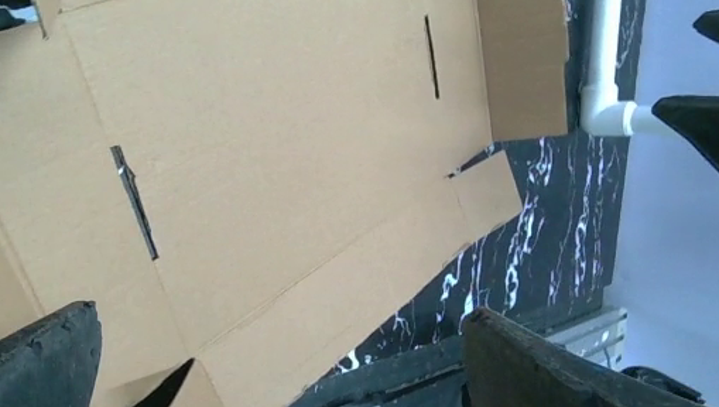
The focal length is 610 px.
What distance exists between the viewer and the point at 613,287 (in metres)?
0.84

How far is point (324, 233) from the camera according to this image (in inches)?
15.24

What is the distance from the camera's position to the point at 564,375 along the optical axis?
100 mm

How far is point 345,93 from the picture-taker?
0.39 meters

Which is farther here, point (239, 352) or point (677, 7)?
point (677, 7)

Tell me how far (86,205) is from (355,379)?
9.53 inches

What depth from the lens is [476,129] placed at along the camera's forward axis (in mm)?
513

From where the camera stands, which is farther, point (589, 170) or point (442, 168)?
point (589, 170)

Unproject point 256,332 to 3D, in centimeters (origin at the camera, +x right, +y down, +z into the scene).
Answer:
(-6.0, 7.5, 34.7)

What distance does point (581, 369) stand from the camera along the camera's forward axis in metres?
0.10

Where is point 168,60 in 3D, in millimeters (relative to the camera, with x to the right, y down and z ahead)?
(-92, -69, 290)

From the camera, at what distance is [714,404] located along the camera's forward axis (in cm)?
78.2

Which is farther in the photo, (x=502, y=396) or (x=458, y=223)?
(x=458, y=223)

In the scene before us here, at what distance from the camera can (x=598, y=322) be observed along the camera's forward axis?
79.2 cm

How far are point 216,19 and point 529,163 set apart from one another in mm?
369

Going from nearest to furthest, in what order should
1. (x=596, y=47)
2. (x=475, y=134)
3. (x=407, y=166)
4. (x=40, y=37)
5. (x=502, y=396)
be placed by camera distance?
(x=502, y=396)
(x=40, y=37)
(x=407, y=166)
(x=475, y=134)
(x=596, y=47)

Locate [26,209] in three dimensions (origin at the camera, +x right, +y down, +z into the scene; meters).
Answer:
(-0.141, 0.002, 0.243)

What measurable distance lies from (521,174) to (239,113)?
13.24 inches

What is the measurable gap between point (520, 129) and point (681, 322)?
1.448 feet

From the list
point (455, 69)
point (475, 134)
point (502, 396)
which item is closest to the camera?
point (502, 396)

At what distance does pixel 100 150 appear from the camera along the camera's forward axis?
26.7 cm

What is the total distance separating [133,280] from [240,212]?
0.239ft

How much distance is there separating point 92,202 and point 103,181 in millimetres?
11
